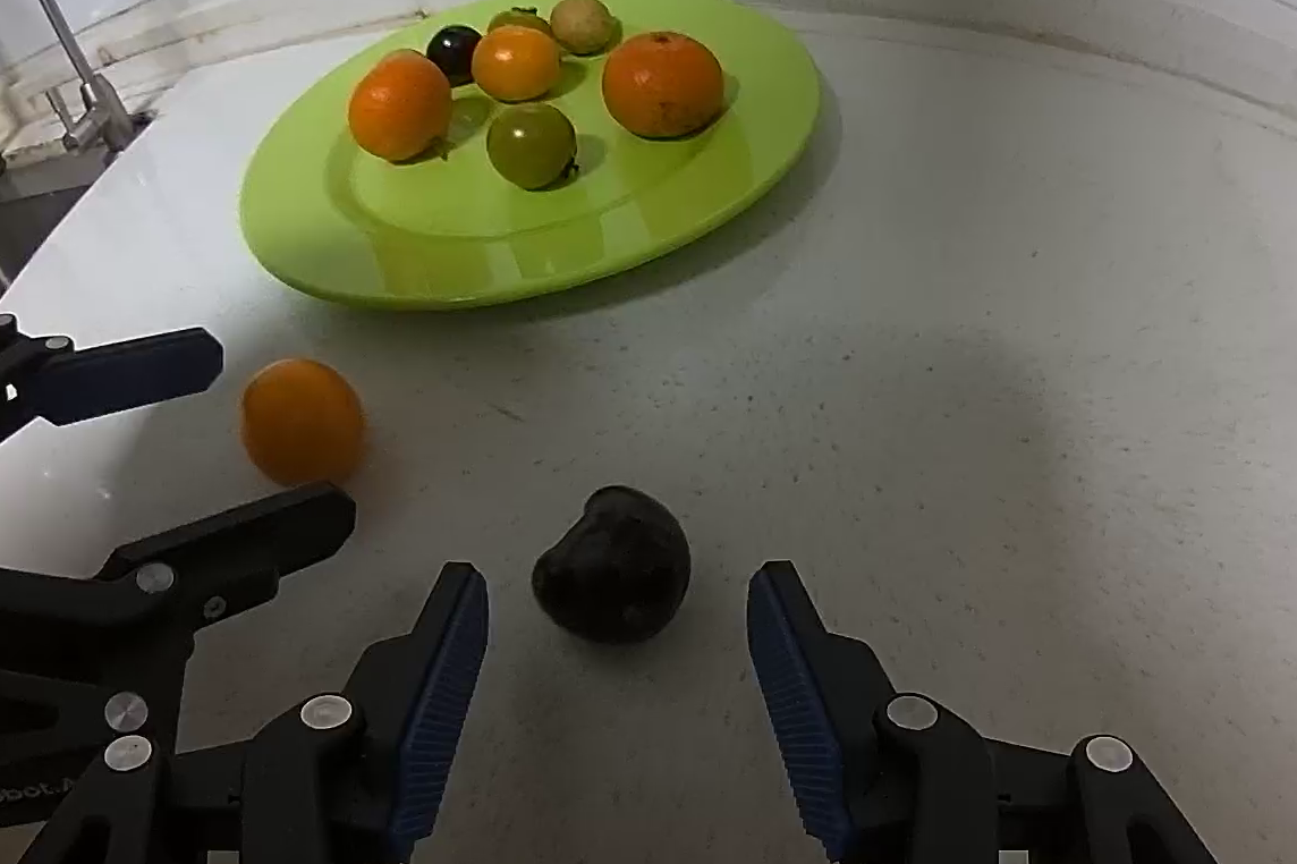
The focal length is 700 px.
Direction check: does moving the orange located at (299, 420) to the dark fruit located at (612, 579) mean going left or right in the image?
(a) right
(b) left
(a)
In this gripper camera view, is the dark fruit located at (612, 579) too wide to fit between fingers that open to 5.3 centimeters?
(a) Yes
(b) No
(b)
